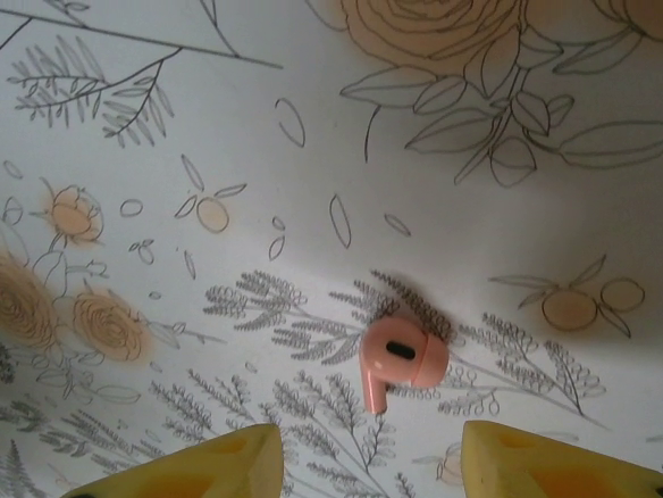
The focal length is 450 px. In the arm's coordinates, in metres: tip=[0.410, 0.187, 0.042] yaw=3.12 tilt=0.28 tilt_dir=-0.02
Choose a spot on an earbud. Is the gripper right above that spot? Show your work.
Earbud: at (400, 353)
Spot straight below the gripper: (390, 390)
Error right in the picture ≈ 0.002 m
Error up in the picture ≈ 0.011 m
Picture right, in the arm's axes = (cos(yaw), sin(yaw)) = (cos(3.12), sin(3.12)) = (-1.000, 0.022)
Picture up, in the arm's axes = (-sin(yaw), cos(yaw)) = (-0.022, -1.000)
Move = error right * picture right + error up * picture up = 0.002 * (-1.000, 0.022) + 0.011 * (-0.022, -1.000) = (-0.002, -0.011) m
Target = tip + move = (0.410, 0.187) + (-0.002, -0.011) = (0.408, 0.176) m
Length of the move = sqrt((-0.002)^2 + (-0.011)^2) = 0.011 m
Lined up (within 0.02 m)? 0.011 < 0.02, so yes
